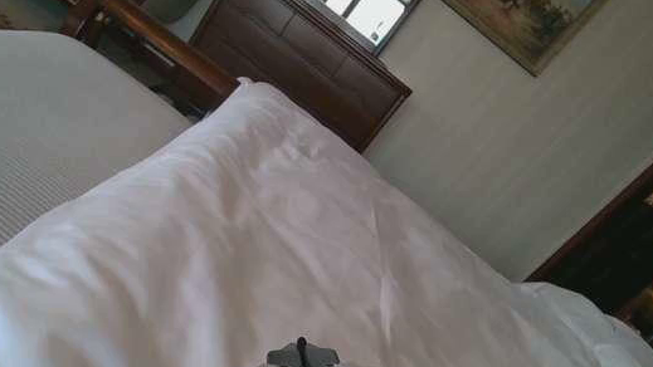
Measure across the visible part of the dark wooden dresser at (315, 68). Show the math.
Actual span ~ 113.3 cm
Edge pixels: (215, 1), (388, 118)
Span in the image = sqrt((388 - 215)**2 + (118 - 1)**2) = 209 px
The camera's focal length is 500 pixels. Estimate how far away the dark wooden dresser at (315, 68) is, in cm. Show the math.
Distance = focal length * actual span / span in the image = 500 * 113.3 / 209 = 271.1 cm
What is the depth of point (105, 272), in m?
0.324
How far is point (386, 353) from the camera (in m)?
0.477
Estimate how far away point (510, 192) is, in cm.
332.5
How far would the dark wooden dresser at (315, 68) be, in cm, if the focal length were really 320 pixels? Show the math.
Distance = focal length * actual span / span in the image = 320 * 113.3 / 209 = 173.5 cm
